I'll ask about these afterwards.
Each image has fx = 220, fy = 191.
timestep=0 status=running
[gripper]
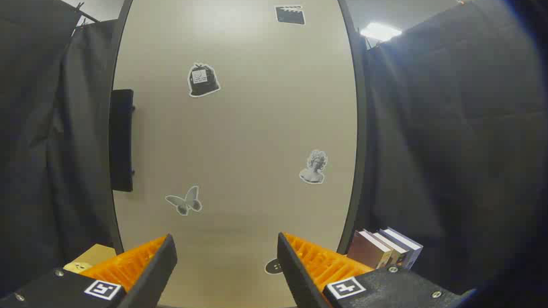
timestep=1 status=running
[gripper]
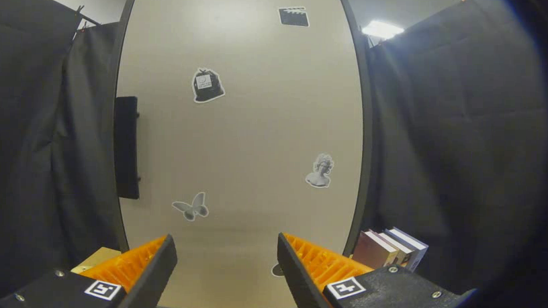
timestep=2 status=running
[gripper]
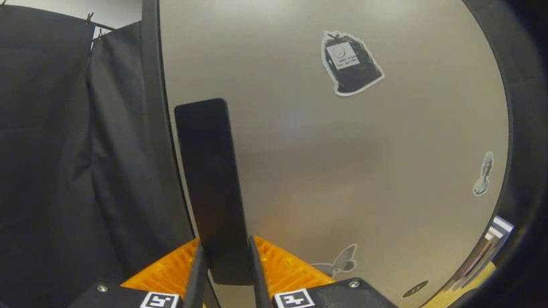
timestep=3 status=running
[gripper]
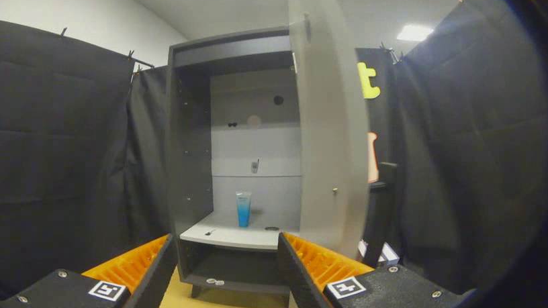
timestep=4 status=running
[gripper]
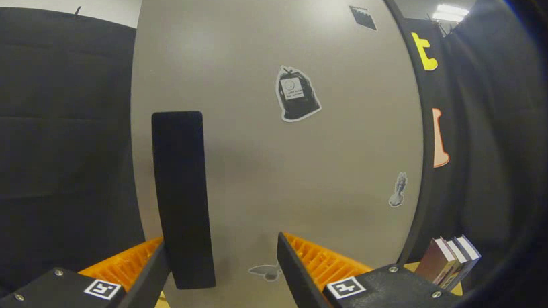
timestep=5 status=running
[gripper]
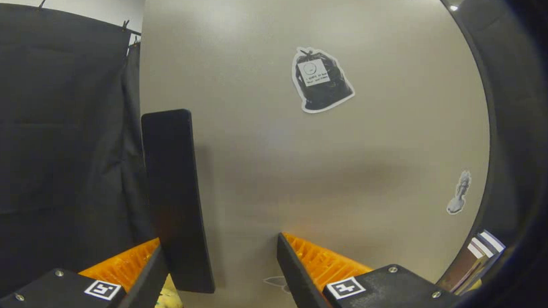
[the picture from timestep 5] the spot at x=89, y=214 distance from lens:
24.5 in.
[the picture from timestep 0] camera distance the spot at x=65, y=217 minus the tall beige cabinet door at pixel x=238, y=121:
16.1 in.
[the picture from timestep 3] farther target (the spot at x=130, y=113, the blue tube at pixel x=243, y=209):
The spot at x=130, y=113.
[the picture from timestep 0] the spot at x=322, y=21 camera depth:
10.9 in.
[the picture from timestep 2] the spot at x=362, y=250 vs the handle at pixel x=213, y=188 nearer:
The handle at pixel x=213, y=188.
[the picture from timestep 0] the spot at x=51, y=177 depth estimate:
26.4 in.
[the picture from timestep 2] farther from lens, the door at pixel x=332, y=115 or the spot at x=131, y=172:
The spot at x=131, y=172.
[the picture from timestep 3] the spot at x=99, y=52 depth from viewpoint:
36.5 in.
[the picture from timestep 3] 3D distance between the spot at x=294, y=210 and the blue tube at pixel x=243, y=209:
7.9 in.
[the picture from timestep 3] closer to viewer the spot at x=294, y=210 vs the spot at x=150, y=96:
The spot at x=294, y=210.
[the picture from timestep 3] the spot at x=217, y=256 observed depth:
28.3 in.
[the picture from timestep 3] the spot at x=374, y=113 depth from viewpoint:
42.8 in.
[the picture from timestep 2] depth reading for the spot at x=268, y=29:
5.4 in.
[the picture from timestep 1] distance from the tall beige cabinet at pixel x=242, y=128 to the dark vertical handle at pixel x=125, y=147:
6.1 in.
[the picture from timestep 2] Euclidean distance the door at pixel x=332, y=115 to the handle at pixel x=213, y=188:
3.8 in.
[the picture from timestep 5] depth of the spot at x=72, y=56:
22.8 in.
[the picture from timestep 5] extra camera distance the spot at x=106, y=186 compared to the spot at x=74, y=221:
7.0 in.
